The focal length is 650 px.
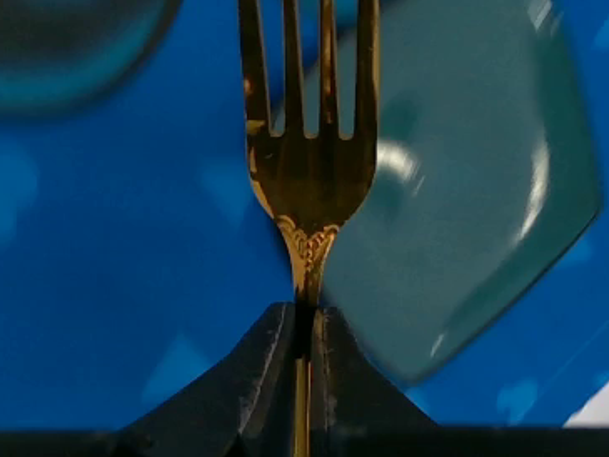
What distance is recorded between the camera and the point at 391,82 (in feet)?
0.973

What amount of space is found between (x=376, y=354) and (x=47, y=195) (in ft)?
0.564

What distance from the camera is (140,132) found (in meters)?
0.264

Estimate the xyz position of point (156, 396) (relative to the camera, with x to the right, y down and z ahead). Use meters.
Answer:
(-0.066, 0.076, 0.294)

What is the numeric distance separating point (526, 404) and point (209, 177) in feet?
0.896

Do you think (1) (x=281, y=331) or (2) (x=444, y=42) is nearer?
(1) (x=281, y=331)

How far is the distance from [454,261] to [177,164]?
15.6 cm

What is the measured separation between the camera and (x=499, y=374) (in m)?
0.402

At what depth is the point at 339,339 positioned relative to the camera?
0.117m

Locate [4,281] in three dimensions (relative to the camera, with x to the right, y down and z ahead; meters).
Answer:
(-0.114, 0.020, 0.252)

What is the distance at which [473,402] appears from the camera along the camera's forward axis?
0.397 m

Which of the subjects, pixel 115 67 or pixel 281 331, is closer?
pixel 281 331

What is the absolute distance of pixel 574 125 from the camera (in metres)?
0.359

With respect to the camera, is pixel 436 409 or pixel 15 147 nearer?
pixel 15 147

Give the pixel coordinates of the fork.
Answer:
(304,134)

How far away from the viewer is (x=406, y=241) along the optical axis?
0.325 meters

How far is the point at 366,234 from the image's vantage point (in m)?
0.311

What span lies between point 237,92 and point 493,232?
0.531 feet
